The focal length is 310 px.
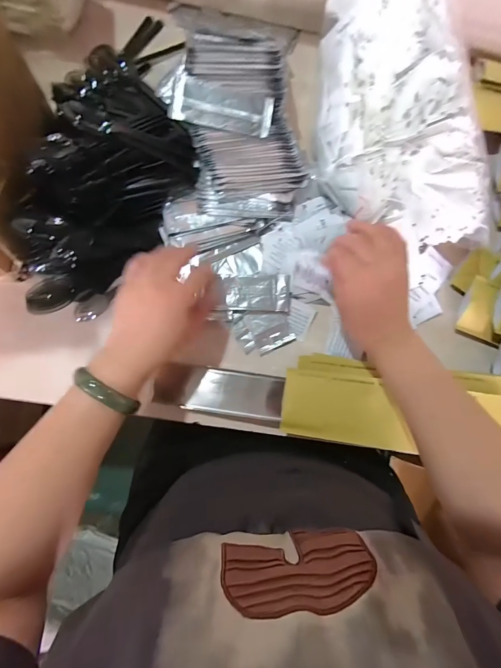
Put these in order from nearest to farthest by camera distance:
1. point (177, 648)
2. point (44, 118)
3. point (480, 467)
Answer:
1. point (177, 648)
2. point (480, 467)
3. point (44, 118)

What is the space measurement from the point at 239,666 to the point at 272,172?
17.69 inches

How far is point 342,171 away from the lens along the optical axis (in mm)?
398

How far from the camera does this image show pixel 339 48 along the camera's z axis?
14.76 inches

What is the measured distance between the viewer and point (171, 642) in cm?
16.1

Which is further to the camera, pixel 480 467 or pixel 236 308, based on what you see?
pixel 236 308

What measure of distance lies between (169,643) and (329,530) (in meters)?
0.121

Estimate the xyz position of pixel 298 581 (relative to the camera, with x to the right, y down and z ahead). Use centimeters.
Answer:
(2.9, 15.1, 19.0)

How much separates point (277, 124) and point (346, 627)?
1.574 ft

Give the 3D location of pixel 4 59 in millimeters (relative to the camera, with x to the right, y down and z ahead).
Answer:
(-262, -293, 334)

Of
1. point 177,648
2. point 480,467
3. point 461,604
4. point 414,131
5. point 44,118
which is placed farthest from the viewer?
point 44,118

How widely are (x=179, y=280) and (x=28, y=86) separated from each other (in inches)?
11.98

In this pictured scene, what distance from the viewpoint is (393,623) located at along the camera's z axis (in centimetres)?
16.7

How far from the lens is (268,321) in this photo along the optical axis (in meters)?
0.412

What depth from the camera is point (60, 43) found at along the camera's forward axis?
1.545ft

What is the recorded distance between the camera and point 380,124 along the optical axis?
1.240 ft

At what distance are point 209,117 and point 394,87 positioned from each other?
0.222 meters

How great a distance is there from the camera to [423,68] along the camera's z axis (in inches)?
14.12

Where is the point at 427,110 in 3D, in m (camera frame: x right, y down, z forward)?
(0.202, -0.256, 0.358)

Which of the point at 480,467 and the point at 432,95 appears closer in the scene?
the point at 480,467

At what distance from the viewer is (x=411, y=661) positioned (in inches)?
6.02

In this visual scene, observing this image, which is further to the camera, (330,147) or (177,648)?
(330,147)

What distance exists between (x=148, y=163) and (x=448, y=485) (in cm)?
47.5
